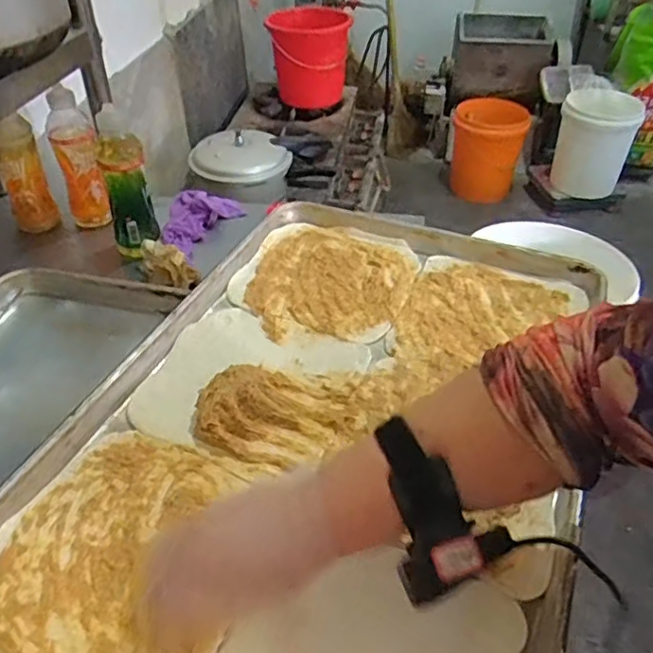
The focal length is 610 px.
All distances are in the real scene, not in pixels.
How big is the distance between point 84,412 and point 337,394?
0.221 m

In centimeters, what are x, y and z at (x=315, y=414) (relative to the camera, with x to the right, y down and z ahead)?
(-1.0, 7.9, 55.0)

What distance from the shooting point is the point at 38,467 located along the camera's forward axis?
0.487 meters

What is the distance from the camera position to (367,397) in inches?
22.26

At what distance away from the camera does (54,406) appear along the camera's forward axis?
2.055 feet

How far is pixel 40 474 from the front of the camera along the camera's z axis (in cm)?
48.9

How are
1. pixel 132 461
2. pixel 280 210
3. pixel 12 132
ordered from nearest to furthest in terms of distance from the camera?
pixel 132 461, pixel 280 210, pixel 12 132

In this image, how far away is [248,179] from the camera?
1.709 m

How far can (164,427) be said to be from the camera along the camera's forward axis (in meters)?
0.541

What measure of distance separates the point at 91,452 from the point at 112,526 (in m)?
0.075

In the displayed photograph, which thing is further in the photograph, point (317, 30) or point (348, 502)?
point (317, 30)

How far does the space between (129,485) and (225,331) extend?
0.633 ft

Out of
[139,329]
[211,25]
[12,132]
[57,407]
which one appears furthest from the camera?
[211,25]

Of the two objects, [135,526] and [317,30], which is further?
[317,30]

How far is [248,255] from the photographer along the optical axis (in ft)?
2.437

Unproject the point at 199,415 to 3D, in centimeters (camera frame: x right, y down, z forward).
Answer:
(-10.9, 7.6, 52.4)

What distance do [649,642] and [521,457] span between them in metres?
1.246

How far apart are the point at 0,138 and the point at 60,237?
177 millimetres

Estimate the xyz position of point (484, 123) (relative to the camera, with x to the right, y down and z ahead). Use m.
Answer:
(0.676, -0.871, 2.635)

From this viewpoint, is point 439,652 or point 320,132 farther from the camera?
point 320,132

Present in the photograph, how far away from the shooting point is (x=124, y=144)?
875mm

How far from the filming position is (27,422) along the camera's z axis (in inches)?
24.11

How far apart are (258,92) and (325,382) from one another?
7.539ft
